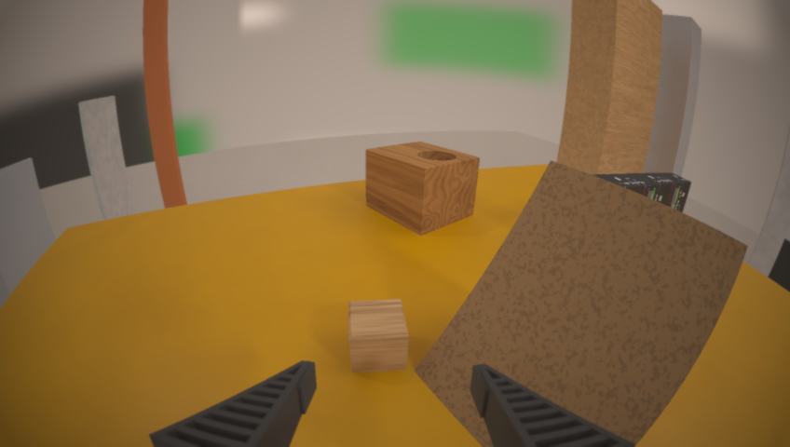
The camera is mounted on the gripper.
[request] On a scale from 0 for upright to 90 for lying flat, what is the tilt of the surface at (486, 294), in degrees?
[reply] 37
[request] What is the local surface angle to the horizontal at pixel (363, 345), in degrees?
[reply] 90
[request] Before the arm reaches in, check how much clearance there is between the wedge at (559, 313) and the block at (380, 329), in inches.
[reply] 0.2
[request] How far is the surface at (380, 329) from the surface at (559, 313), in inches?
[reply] 3.6
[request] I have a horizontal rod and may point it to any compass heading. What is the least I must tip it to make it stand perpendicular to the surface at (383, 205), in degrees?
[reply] 0
